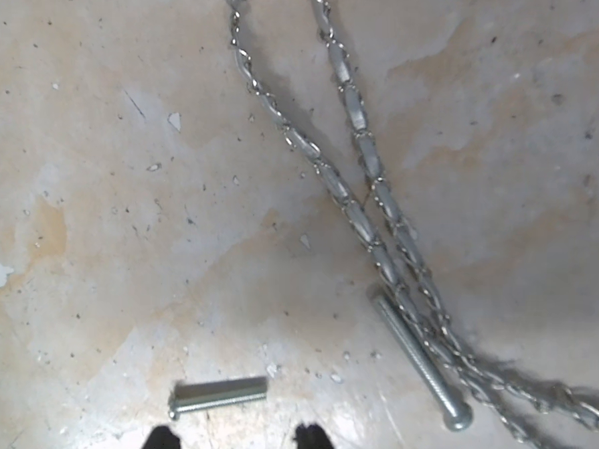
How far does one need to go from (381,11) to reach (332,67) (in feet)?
0.069

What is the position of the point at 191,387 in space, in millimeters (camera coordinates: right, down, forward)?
(-36, 50, 147)

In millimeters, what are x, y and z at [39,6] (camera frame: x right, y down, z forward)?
(-87, -69, 134)

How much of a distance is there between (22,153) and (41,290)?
0.045 meters

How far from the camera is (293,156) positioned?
0.143 m

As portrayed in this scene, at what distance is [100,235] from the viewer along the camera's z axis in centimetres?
14.2

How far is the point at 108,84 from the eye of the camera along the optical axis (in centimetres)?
13.8

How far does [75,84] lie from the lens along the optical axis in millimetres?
137

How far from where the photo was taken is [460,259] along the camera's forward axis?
0.148m

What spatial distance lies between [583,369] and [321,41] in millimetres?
118

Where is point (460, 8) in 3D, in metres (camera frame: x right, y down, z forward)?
(0.046, -0.060, 0.142)

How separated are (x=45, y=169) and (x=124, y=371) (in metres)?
0.069

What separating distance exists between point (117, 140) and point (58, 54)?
0.113 ft

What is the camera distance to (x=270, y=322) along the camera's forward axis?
147 millimetres

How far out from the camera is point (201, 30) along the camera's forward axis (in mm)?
138

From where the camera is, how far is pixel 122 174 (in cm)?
14.0

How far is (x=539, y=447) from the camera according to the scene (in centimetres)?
14.9

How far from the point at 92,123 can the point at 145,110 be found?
0.019 m
